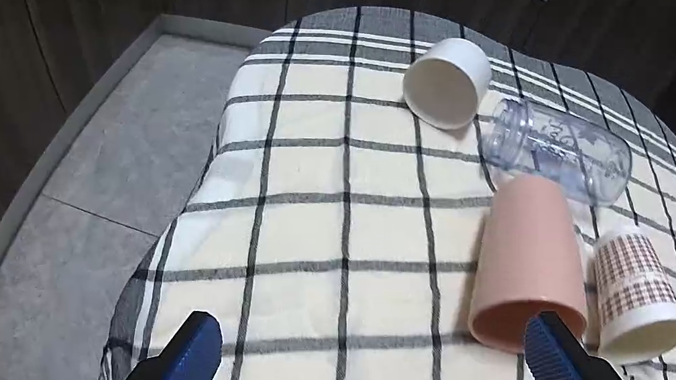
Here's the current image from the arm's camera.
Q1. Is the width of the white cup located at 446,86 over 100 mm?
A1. No.

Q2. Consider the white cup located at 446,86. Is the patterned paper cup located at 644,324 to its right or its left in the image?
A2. Right.

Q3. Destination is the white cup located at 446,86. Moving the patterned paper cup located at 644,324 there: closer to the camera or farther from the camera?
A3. Farther.

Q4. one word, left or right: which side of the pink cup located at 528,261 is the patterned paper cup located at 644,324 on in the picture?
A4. Right.

